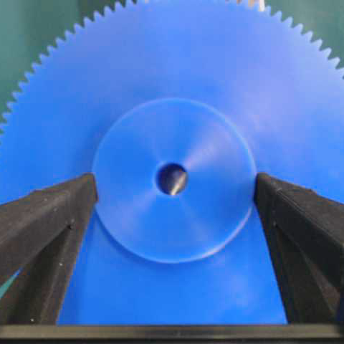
Point x=42, y=252 is how far from the camera? Tell me briefly.
=> From the viewpoint of this photo, point x=42, y=252 is 13.9 cm away.
What's the depth of point x=0, y=25 in this frame? Tell me briefly.
=> Point x=0, y=25 has a depth from the camera of 27.3 cm.
Is it more than 6 cm from the camera to point x=294, y=290? Answer yes or no.
=> Yes
please estimate depth for point x=34, y=288
Tell me briefly.
=> In this image, the depth of point x=34, y=288 is roughly 13.1 cm.
what is distance of point x=318, y=229 to the camera
Tell me briefly.
=> Point x=318, y=229 sits 11.1 cm from the camera.
camera to point x=1, y=320 distance pls
Tell me briefly.
=> Point x=1, y=320 is at a depth of 12.3 cm.
